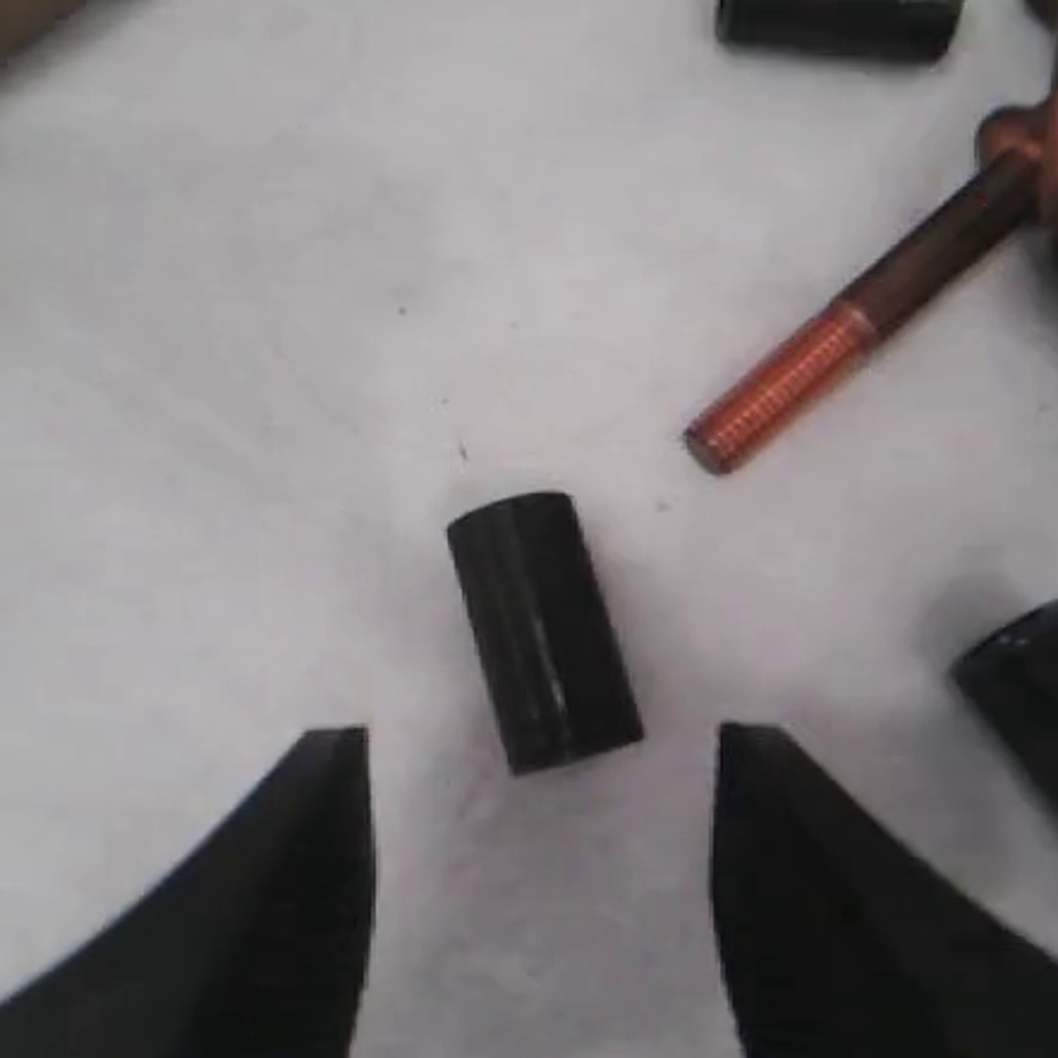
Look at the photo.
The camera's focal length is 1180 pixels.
Range to the black sleeve at <546, 628>?
Depth: 155 mm.
Before I do anything, I need to know how wide the black sleeve at <546, 628> is.
I'd put it at 18 mm.
How big is the black sleeve at <546, 628> along its longest side?
Maybe 36 mm.
